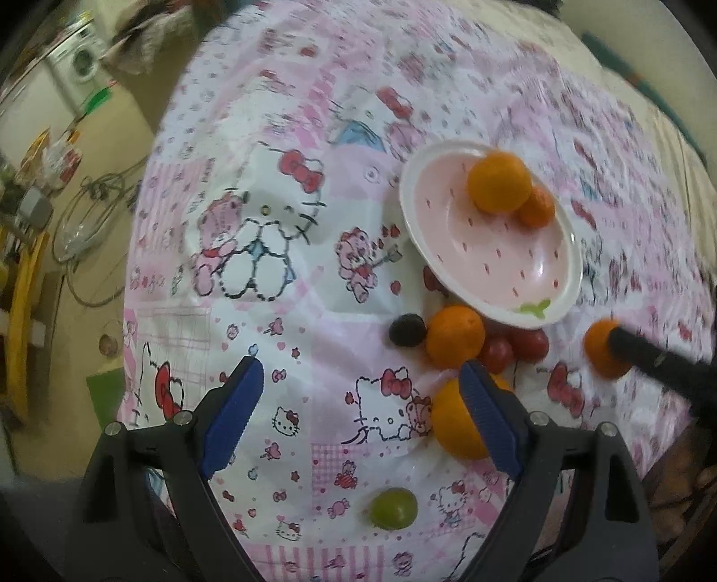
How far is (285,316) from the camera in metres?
0.176

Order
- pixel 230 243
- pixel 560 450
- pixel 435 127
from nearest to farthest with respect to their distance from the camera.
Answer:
pixel 560 450 → pixel 230 243 → pixel 435 127

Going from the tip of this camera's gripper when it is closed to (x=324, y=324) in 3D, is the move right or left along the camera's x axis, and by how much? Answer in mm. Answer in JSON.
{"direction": "left", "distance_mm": 23}

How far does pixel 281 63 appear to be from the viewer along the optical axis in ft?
0.843

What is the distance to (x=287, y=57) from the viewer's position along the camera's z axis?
0.860ft

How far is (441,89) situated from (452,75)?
0.217ft

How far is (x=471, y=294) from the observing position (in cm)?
20.3

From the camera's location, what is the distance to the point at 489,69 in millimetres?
321

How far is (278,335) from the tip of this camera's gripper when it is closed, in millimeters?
67

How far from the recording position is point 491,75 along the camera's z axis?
0.321 meters

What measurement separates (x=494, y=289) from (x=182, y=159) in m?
0.334

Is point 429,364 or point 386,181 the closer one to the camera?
point 429,364

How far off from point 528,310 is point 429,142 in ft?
0.623

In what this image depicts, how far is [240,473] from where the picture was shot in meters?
0.135

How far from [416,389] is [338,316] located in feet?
0.243

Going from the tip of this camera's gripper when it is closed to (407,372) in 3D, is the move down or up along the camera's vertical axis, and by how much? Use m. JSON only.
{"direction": "down", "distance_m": 0.024}

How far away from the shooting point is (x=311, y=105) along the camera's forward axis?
9.63 inches

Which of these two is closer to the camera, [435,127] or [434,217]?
[434,217]

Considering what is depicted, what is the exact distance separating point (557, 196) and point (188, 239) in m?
0.379

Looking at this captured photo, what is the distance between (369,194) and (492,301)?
0.131 m

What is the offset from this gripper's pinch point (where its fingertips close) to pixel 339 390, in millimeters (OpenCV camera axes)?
(-13, 31, 37)

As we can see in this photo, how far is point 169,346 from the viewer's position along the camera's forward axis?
0.553 ft

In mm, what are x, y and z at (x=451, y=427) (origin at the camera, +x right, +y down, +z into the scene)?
(55, 85, 147)

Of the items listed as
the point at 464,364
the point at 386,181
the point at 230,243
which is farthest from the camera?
the point at 386,181

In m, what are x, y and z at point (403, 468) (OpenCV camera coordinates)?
(0.030, 0.123, 0.157)

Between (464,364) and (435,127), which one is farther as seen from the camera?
(435,127)

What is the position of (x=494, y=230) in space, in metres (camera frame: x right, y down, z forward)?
(0.128, -0.054, 0.238)
